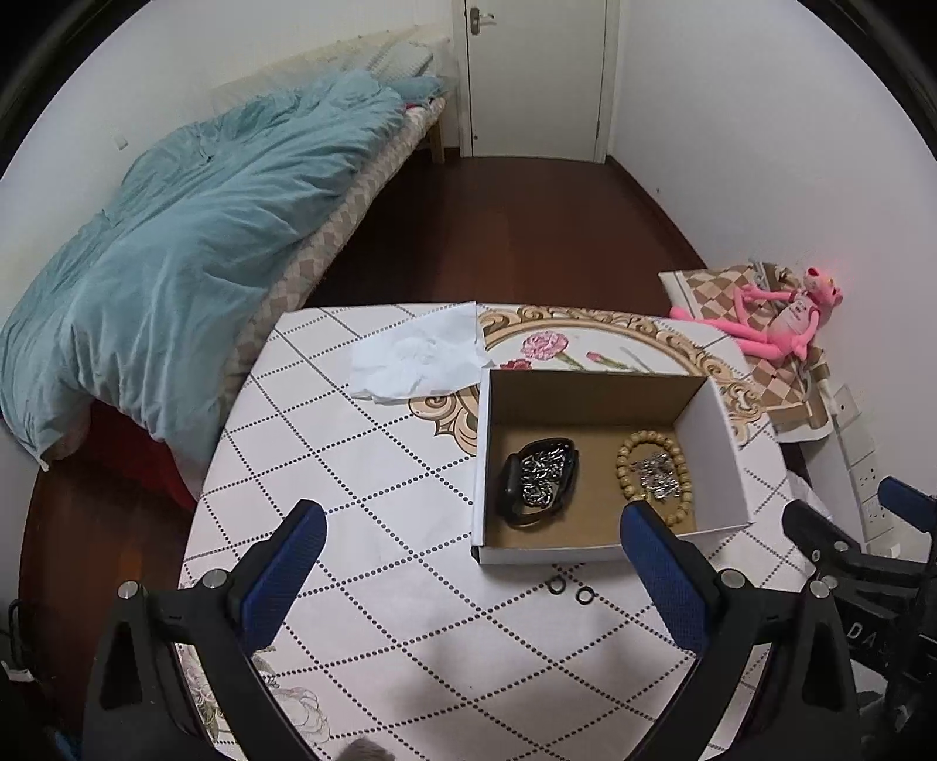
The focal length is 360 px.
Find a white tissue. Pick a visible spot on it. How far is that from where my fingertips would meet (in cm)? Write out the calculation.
Where the fingertips would meet: pixel (469, 491), depth ≈ 13.1 cm
White tissue: pixel (434, 355), depth ≈ 33.3 cm
Forward = object depth - fingertip depth = 33.3 - 13.1 = 20.2 cm
Right of the fingertips ≈ -3.3 cm
Down from the fingertips ≈ -7.4 cm
Total distance = sqrt(forward^2 + right^2 + down^2) = sqrt(20.2^2 + (-3.3)^2 + (-7.4)^2) = 21.8 cm
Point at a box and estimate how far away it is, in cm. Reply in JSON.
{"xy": [522, 405], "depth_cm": 27.3}
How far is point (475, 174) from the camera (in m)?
1.72
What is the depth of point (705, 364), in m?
0.33
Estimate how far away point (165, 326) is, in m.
0.25
